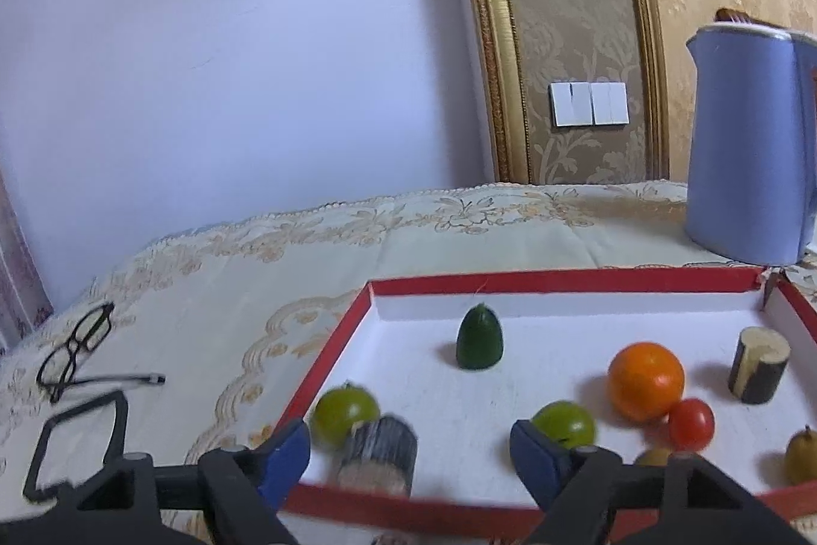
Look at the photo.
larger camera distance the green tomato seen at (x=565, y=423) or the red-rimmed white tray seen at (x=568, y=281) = red-rimmed white tray
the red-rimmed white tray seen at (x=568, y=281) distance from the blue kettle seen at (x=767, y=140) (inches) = 10
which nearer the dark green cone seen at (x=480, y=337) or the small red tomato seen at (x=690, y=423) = small red tomato
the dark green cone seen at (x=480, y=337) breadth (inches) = 1
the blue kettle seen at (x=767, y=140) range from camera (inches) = 11
